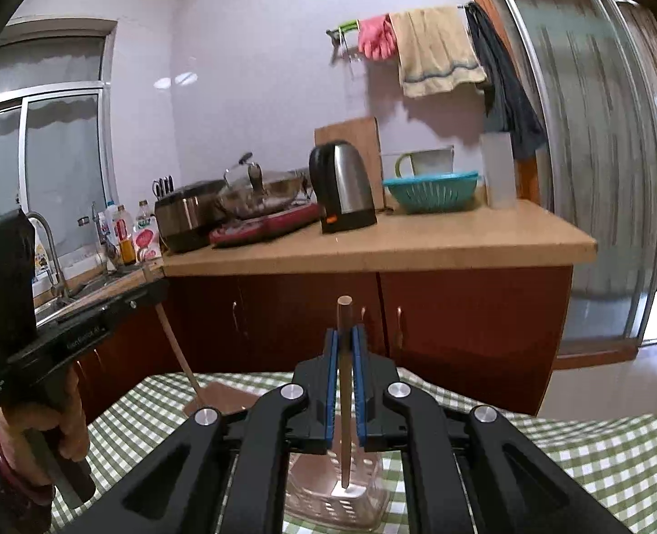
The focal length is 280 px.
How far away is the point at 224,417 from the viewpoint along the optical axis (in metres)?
0.065

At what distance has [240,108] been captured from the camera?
1137 millimetres

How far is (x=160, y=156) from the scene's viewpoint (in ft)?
4.312

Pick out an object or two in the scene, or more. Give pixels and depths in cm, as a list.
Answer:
- pink rubber glove (376, 36): 68.9 cm
- beige towel (435, 52): 66.4 cm
- lidded wok (260, 192): 76.4 cm
- tan countertop (387, 246): 48.6 cm
- rice cooker (183, 220): 89.3 cm
- table stand dark red cabinets (456, 324): 47.5 cm

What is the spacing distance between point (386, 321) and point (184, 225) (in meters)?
0.771

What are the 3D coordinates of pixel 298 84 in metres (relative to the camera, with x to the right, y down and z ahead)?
(-0.134, -0.763, 0.985)

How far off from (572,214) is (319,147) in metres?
1.150

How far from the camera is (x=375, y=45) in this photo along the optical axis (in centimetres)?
70.5

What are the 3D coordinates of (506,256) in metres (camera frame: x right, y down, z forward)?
(0.283, -0.017, 0.378)

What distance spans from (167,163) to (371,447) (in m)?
1.753

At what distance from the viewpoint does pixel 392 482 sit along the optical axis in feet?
0.792

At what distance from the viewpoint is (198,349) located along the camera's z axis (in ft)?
2.934

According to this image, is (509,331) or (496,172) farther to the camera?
(496,172)

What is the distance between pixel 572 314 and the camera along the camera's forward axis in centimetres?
100.0

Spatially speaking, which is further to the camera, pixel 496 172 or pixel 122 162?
pixel 122 162

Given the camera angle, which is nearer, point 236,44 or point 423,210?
point 423,210

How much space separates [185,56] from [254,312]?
1644 millimetres

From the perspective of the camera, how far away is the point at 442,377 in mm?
526
